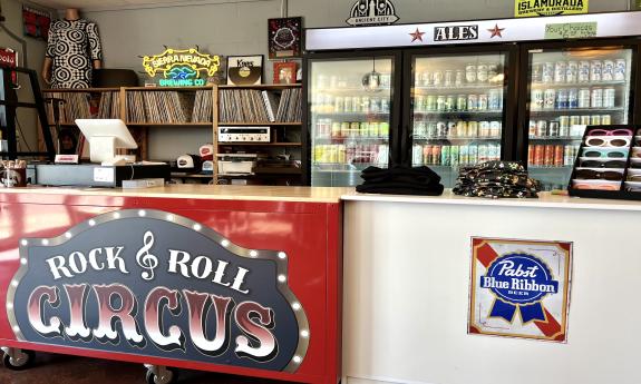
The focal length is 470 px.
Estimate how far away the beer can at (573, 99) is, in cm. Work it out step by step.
Endpoints: (573, 88), (573, 108)
Actual span ≈ 15.2 cm
Span in the image = 108 - 88 = 20 px
Depth = focal length * actual span / span in the image = 470 * 15.2 / 20 = 357.2 cm
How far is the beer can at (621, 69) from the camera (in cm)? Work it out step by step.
Endpoints: (620, 58), (620, 80)
Actual span ≈ 15.6 cm
Span in the image = 80 - 58 = 22 px
Depth = focal length * actual span / span in the image = 470 * 15.6 / 22 = 333.3 cm
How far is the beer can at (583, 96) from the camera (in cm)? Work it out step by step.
Endpoints: (584, 88), (584, 108)
Actual span ≈ 14.7 cm
Span in the image = 108 - 88 = 20 px
Depth = focal length * actual span / span in the image = 470 * 14.7 / 20 = 345.4 cm
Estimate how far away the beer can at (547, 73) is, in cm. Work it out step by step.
Endpoints: (547, 62), (546, 82)
Actual span ≈ 15.6 cm
Span in the image = sqrt((547 - 546)^2 + (82 - 62)^2) = 20 px
Depth = focal length * actual span / span in the image = 470 * 15.6 / 20 = 366.6 cm
